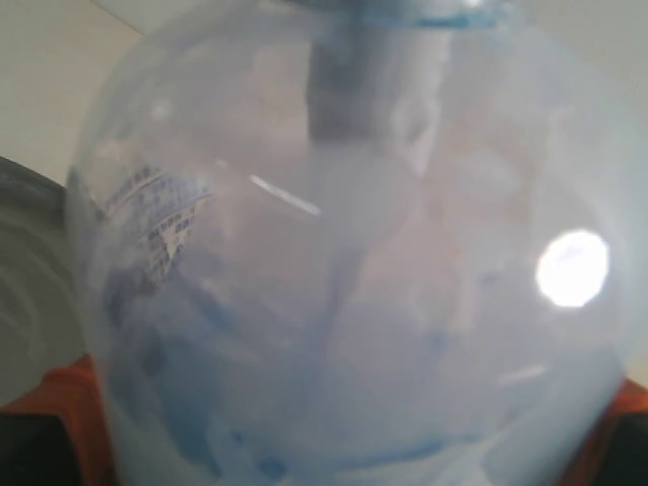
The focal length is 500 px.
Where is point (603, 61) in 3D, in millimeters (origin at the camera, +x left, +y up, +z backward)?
(-222, 128, -397)

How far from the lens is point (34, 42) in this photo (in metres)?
0.421

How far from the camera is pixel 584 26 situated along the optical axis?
0.393 meters

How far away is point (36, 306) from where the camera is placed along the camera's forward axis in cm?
23.0

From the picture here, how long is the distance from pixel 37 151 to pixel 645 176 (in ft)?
1.502

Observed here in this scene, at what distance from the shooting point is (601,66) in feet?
1.309

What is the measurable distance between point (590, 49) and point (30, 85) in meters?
0.427

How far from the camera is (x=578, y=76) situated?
41.1 centimetres

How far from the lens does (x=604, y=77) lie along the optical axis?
402mm

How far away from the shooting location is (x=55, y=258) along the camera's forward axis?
0.254 m

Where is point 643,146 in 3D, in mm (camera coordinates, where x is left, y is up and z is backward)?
(-264, 63, -414)

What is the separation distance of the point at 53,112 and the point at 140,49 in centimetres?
15.6

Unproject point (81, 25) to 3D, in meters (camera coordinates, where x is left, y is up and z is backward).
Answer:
(0.233, 0.191, -0.487)

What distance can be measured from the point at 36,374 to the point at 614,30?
439 mm

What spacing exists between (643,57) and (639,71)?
11mm

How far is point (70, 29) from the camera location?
18.43 inches

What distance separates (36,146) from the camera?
31.8 centimetres
